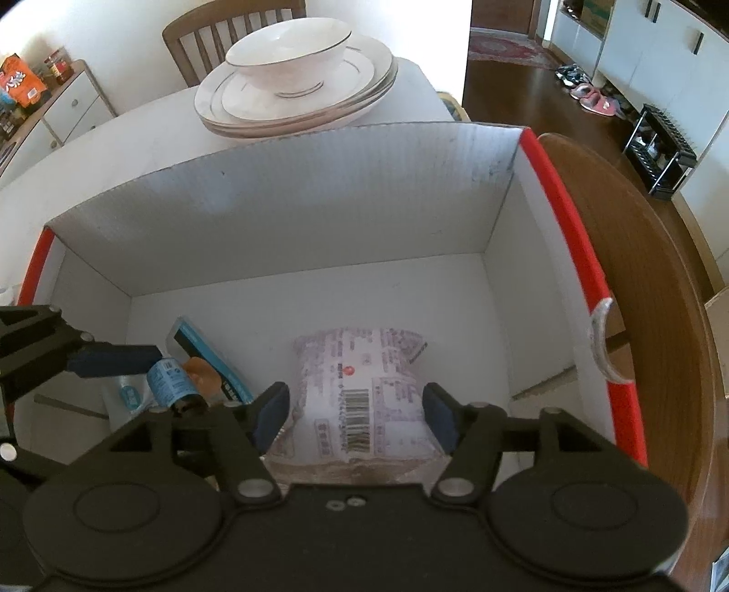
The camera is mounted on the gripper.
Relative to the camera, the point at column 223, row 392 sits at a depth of 0.18m.
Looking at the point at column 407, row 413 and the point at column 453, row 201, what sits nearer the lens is the point at column 407, row 413.
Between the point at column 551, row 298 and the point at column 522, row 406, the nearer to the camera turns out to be the point at column 551, row 298.
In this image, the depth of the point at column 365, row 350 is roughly 0.15m.
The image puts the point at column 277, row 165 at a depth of 0.14m.
